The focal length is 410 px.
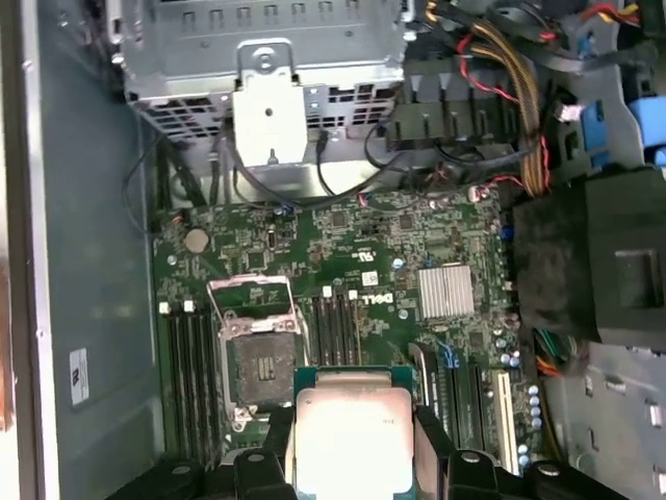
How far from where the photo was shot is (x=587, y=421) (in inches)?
11.93

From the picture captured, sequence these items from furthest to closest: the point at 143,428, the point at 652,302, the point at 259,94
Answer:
the point at 143,428, the point at 259,94, the point at 652,302

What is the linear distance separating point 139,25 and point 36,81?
0.240ft

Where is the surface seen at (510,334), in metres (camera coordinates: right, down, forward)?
(0.156, 0.070, 0.357)

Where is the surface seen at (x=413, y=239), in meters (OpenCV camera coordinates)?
(0.072, -0.013, 0.360)

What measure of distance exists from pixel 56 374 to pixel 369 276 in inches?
9.14

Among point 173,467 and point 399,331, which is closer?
point 173,467

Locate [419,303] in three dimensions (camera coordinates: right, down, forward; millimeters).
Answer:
(76, 42, 355)

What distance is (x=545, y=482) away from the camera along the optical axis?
0.10 meters

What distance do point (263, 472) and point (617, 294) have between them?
22.6cm

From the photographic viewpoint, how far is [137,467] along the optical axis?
30.7 cm

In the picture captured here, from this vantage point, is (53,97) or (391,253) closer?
(53,97)

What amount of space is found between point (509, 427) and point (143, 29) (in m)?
0.40

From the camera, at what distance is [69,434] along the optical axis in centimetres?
22.8

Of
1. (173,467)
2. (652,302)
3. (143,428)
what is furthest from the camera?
(143,428)

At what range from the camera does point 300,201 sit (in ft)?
1.18

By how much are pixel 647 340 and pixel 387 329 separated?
183 mm

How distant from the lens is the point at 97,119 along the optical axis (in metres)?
0.28

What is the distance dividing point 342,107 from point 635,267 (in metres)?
0.23

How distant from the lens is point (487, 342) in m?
0.36

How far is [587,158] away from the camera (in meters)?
0.28

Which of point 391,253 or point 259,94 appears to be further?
point 391,253

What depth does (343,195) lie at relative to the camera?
13.89 inches
